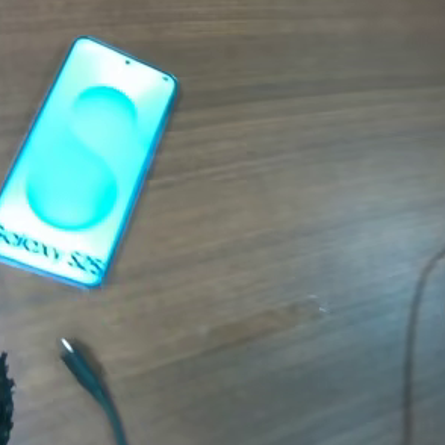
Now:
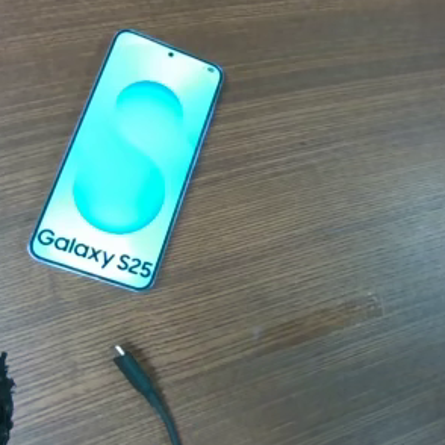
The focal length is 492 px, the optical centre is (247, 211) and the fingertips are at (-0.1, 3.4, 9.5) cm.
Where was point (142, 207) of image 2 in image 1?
[94, 206]
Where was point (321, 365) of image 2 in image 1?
[267, 365]
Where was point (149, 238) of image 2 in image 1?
[100, 236]
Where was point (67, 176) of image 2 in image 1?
[19, 173]
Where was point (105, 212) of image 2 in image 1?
[57, 210]
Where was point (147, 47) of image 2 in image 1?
[104, 54]
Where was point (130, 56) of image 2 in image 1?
[88, 62]
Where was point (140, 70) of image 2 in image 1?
[96, 75]
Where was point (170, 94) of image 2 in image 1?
[125, 100]
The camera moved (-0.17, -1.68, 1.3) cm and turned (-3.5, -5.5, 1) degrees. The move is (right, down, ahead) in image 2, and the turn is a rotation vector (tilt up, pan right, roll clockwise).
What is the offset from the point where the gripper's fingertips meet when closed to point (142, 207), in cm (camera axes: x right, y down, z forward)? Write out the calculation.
In image 1: (94, 206)
Lens distortion: small
With the camera's turn undone = (94, 206) rotated by (3.5, 5.5, -1) degrees = (144, 179)
Parallax in y = 179 - 207 = -28 px
Pixels from centre = 179 - 211 = -32 px
Depth = (focal length * move down - pixels from centre * move ahead) / parallax = (492 * (-1.68) - (-32) * 1.3) / (-28) = (-826.56 - (-41.6)) / (-28) = -784.96 / (-28) = 28.0 cm
Right of the camera = (x - centre x) * depth / focal length = (142 - 247) * 28.0 / 492 = -6.0 cm
Down from the camera = (y - centre y) * depth / focal length = (207 - 211) * 28.0 / 492 = -0.2 cm
Offset = (right, down, depth) - fingertips = (-6.0, -0.2, 28.0) - (-0.1, 3.4, 9.5) = (-5.9, -3.6, 18.5) cm
Between the fingers? no
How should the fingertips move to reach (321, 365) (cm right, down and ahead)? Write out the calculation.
In image 1: (267, 365)
Lens distortion: small
With the camera's turn undone = (267, 365) rotated by (3.5, 5.5, -1) degrees = (316, 333)
Parallax in y = 333 - 365 = -32 px
Pixels from centre = 333 - 211 = 122 px
Depth = (focal length * move down - pixels from centre * move ahead) / parallax = (492 * (-1.68) - 122 * 1.3) / (-32) = (-826.56 - 158.6) / (-32) = -985.16 / (-32) = 30.8 cm
Right of the camera = (x - centre x) * depth / focal length = (321 - 247) * 30.8 / 492 = 4.6 cm
Down from the camera = (y - centre y) * depth / focal length = (365 - 211) * 30.8 / 492 = 9.6 cm
Offset = (right, down, depth) - fingertips = (4.6, 9.6, 30.8) - (-0.1, 3.4, 9.5) = (4.7, 6.2, 21.3) cm
Between the fingers? no
